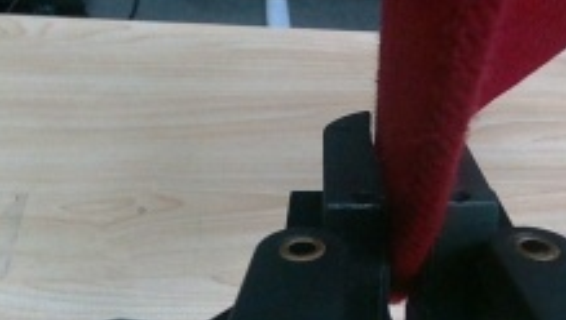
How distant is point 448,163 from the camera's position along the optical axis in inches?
2.78

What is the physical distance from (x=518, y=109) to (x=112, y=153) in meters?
0.289

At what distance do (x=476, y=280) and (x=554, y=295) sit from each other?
17mm

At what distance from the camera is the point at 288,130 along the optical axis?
36.7 centimetres

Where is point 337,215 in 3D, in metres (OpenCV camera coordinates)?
(0.008, 0.008, 0.082)

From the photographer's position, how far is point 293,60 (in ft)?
1.403

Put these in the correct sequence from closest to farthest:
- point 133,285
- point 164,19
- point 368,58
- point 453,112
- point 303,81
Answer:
point 453,112 → point 133,285 → point 303,81 → point 368,58 → point 164,19

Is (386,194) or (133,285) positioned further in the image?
(133,285)

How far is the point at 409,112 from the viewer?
0.234 ft

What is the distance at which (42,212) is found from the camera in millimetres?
299

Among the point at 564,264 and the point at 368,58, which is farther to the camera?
the point at 368,58

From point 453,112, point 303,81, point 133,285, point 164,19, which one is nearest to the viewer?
point 453,112

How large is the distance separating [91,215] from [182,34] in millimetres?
187

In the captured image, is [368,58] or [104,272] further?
[368,58]

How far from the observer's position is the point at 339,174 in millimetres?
90

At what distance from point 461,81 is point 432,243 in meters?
0.027

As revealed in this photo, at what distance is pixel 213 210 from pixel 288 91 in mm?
122

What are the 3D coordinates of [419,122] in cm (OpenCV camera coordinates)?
(1.7, -0.5, 6.9)

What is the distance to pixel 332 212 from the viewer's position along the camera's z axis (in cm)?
8.2

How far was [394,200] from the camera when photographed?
8.0cm

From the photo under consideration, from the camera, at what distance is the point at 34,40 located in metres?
0.414

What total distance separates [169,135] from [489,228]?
0.957 feet

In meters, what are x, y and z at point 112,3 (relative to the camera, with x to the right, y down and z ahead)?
(-0.467, -0.434, 1.586)
